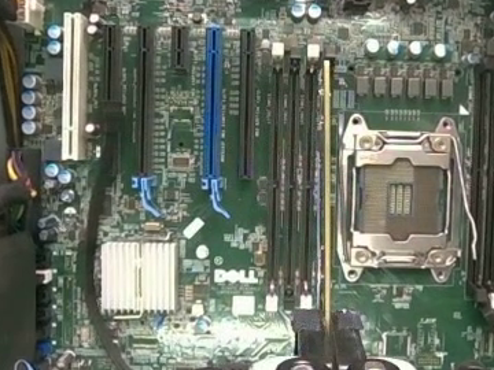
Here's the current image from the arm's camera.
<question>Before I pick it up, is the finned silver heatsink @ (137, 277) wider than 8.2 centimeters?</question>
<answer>Nope.</answer>
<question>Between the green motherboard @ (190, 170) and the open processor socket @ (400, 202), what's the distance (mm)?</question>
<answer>About 131 millimeters.</answer>
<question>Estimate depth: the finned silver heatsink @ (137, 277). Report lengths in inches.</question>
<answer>About 12.9 inches.</answer>
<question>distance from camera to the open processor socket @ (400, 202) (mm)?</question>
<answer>About 334 millimeters.</answer>
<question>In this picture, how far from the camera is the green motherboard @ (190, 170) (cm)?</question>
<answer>About 33.2 centimeters.</answer>
